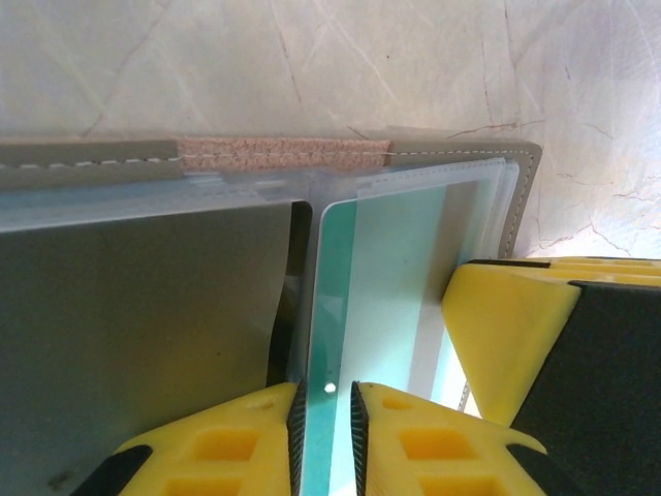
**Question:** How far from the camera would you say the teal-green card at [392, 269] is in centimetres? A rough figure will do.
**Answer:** 9 cm

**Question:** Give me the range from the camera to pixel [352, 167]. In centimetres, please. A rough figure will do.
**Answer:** 8 cm

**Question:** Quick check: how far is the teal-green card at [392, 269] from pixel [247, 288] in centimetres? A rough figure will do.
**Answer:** 4 cm

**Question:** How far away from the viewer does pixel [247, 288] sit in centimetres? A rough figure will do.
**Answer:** 7 cm

